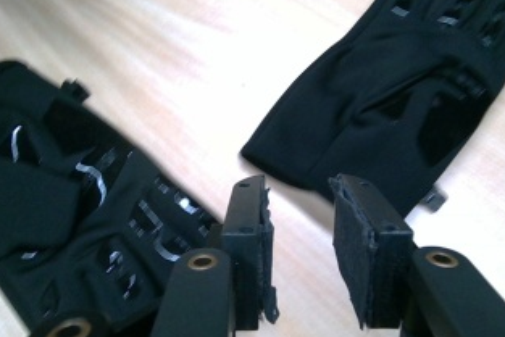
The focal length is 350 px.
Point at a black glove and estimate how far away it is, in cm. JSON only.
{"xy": [375, 118], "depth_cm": 18.7}
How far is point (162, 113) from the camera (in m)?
0.216
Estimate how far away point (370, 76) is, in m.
0.208
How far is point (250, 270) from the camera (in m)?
0.073
